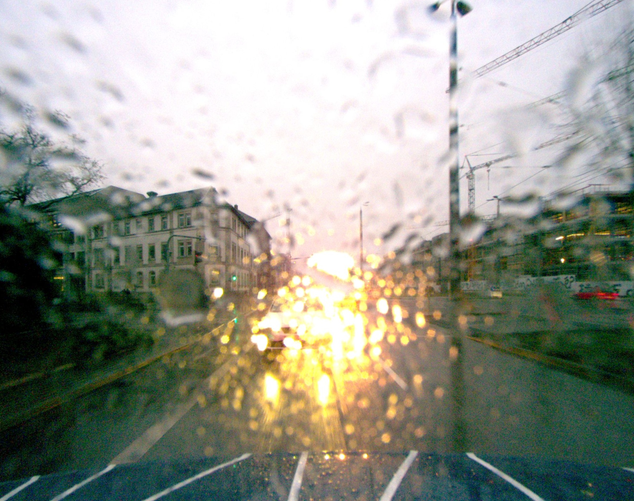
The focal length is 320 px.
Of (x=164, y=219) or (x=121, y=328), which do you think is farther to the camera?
(x=164, y=219)

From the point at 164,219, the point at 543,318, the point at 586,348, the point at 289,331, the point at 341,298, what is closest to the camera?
the point at 289,331

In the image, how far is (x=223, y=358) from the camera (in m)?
7.80

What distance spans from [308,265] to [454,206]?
736 centimetres

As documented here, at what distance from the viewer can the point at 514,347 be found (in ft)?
26.2

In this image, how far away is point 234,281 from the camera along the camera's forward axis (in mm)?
39663

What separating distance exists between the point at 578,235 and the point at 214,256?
5915 cm

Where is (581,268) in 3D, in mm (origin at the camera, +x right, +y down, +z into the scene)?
(42627, 3184, 53592)

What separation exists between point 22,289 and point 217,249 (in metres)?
43.9

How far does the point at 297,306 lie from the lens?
23.7 feet

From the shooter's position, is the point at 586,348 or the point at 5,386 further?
the point at 586,348

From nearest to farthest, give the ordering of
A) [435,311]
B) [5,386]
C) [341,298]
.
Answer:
[5,386]
[435,311]
[341,298]

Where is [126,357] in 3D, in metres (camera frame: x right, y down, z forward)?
(-4.72, 2.63, 7.55)

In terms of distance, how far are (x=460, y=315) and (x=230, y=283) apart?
34.3 meters

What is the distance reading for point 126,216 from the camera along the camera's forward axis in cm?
4641

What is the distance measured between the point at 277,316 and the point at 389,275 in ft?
119

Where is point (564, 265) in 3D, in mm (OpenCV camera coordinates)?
(43621, 2938, 58559)

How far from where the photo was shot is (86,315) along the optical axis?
18.7m

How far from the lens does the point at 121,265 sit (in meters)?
46.8

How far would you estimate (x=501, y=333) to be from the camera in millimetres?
10262

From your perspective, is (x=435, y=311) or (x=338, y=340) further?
(x=435, y=311)

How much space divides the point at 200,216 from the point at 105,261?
66.0ft

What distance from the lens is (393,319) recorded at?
1536 cm
